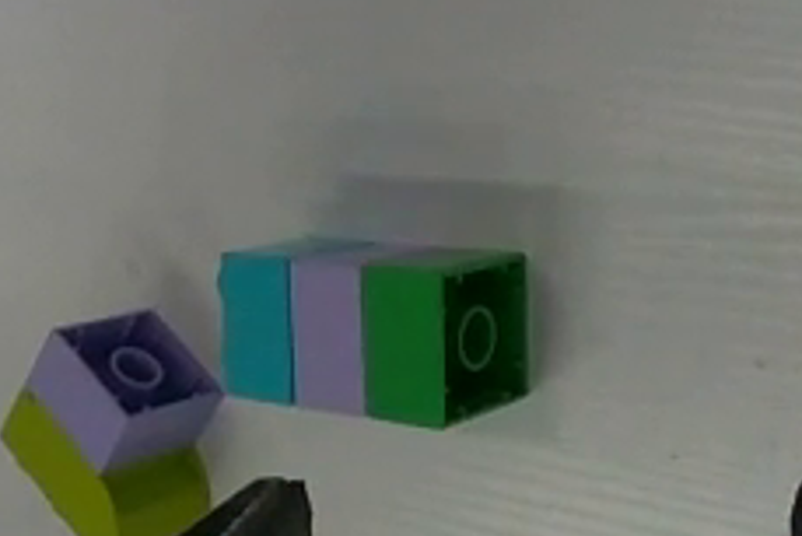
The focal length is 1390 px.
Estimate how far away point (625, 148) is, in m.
0.27
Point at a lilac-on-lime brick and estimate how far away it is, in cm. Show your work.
Location: (117, 383)
Edge pixels: (75, 327), (174, 450)
Apparent size = √((174 - 75)² + (450 - 327)²) = 158 px
Actual size ≈ 3.8 cm
Depth = focal length · actual size / apparent size = 1390 · 3.8 / 158 = 33.4 cm
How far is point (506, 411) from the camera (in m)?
0.30
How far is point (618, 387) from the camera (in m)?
0.28
